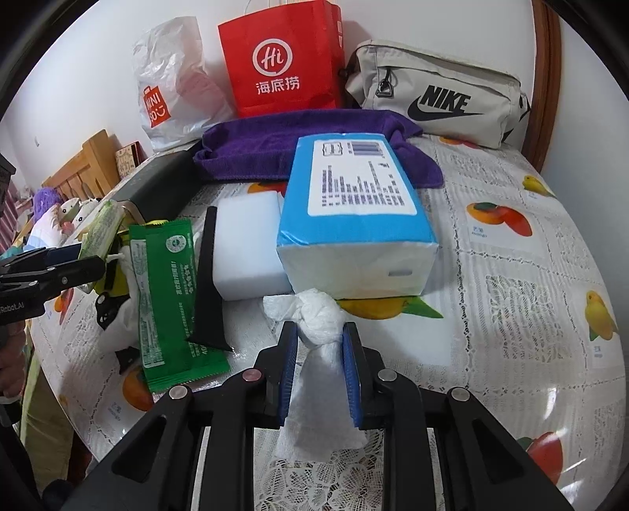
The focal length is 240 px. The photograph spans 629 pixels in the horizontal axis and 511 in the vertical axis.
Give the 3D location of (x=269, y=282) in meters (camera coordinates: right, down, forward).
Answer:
(-0.031, 0.009, 0.149)

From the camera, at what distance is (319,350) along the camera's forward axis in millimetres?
115

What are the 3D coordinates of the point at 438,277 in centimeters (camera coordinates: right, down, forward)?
(8.9, 0.8, 16.7)

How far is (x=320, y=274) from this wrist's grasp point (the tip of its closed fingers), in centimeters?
3.4

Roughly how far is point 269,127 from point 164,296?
0.385m

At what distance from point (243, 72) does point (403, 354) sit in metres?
0.549

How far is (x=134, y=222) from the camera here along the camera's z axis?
195mm

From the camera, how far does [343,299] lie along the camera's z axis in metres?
0.162

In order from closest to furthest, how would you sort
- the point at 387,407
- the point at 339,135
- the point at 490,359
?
the point at 387,407
the point at 490,359
the point at 339,135

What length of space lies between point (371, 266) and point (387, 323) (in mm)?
41

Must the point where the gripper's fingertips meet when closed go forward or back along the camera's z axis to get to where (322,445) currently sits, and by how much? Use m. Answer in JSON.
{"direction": "back", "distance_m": 0.041}

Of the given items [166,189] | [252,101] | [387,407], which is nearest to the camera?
[387,407]

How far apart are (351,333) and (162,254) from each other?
14.2 cm

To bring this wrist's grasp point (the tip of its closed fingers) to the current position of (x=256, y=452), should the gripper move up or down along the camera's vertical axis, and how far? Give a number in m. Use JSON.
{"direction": "down", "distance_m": 0.067}

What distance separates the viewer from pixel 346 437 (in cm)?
9.1

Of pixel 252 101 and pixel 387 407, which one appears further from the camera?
pixel 252 101

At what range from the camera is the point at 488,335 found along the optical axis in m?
0.131

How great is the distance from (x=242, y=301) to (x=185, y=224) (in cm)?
7.9

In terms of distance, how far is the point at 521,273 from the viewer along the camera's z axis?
15.8cm

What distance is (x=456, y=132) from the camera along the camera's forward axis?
13.33 inches

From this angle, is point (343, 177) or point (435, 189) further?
point (435, 189)

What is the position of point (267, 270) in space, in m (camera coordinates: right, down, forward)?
(-0.032, 0.002, 0.146)

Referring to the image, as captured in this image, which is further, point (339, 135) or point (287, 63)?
point (287, 63)

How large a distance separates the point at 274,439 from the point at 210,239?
14.4cm

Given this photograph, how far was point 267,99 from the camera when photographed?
1.329 ft

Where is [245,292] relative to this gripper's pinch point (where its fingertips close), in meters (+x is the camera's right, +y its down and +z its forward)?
(-0.049, -0.020, 0.023)

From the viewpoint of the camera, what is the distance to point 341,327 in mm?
118
